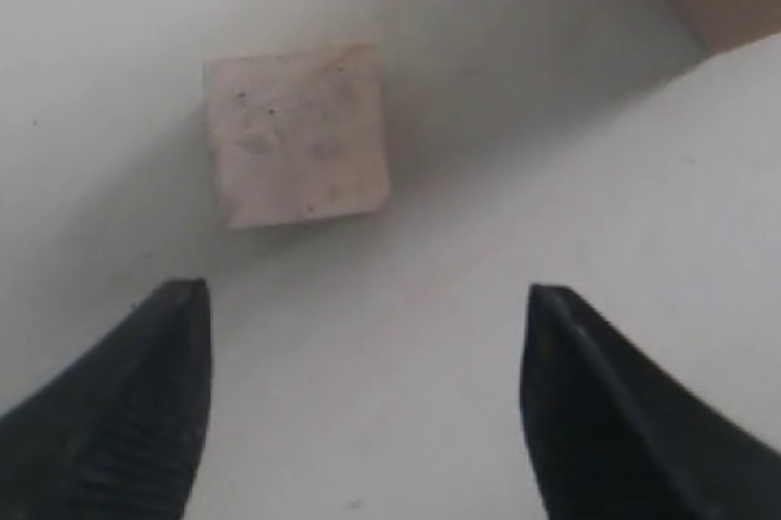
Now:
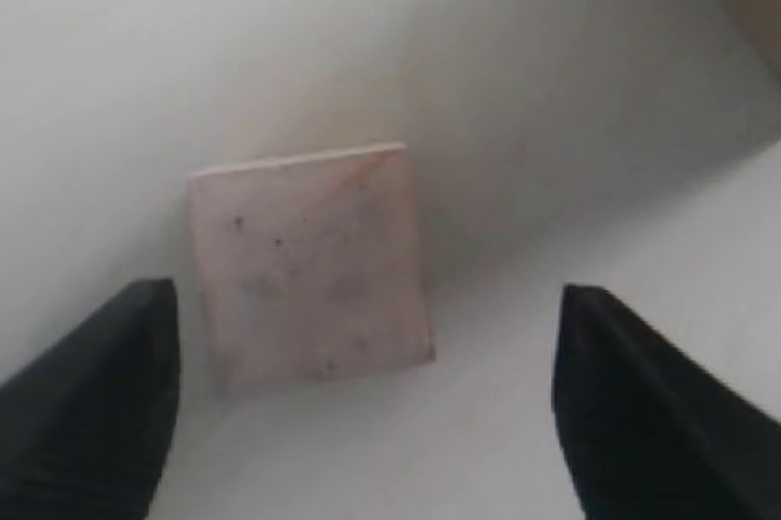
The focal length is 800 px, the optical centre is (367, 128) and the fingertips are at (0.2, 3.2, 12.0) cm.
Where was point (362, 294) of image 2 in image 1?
[336, 153]
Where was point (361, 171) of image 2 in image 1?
[337, 59]
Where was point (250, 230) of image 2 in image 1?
[250, 102]
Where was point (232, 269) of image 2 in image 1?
[236, 132]
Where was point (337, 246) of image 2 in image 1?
[317, 116]
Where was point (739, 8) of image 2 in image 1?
out of view
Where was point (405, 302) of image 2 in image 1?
[369, 161]
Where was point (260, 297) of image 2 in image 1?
[257, 155]
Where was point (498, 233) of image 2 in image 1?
[452, 140]
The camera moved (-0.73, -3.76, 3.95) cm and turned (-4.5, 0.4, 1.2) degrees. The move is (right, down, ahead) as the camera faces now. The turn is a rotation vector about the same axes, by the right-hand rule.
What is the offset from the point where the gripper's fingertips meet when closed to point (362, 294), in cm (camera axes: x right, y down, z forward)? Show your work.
Match in image 1: (336, 153)
Lens distortion: small
With the camera's turn undone = (336, 153) rotated by (4.5, -0.4, -1.2) degrees = (330, 91)
Parallax in y = 91 - 294 = -203 px
Pixels from centre = 91 - 128 = -37 px
Depth = (focal length * move down - pixels from centre * move ahead) / parallax = (800 * (-3.76) - (-37) * 3.95) / (-203) = (-3008 - (-146.15)) / (-203) = -2861.85 / (-203) = 14.1 cm
Right of the camera = (x - centre x) * depth / focal length = (362 - 367) * 14.1 / 800 = -0.1 cm
Down from the camera = (y - centre y) * depth / focal length = (294 - 128) * 14.1 / 800 = 2.9 cm
Offset = (right, down, depth) - fingertips = (-0.1, 2.9, 14.1) - (0.2, 3.2, 12.0) = (-0.3, -0.3, 2.1) cm
Would closing now pinch that exact spot? no
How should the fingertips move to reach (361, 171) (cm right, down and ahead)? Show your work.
Match in image 1: (337, 59)
Lens distortion: small
With the camera's turn undone = (337, 59) rotated by (4.5, -0.4, -1.2) degrees = (329, -4)
Parallax in y = -4 - 171 = -175 px
Pixels from centre = -4 - 128 = -132 px
Depth = (focal length * move down - pixels from centre * move ahead) / parallax = (800 * (-3.76) - (-132) * 3.95) / (-175) = (-3008 - (-521.4)) / (-175) = -2486.6 / (-175) = 14.2 cm
Right of the camera = (x - centre x) * depth / focal length = (361 - 367) * 14.2 / 800 = -0.1 cm
Down from the camera = (y - centre y) * depth / focal length = (171 - 128) * 14.2 / 800 = 0.8 cm
Offset = (right, down, depth) - fingertips = (-0.1, 0.8, 14.2) - (0.2, 3.2, 12.0) = (-0.3, -2.4, 2.2) cm
Would closing now pinch that exact spot? no
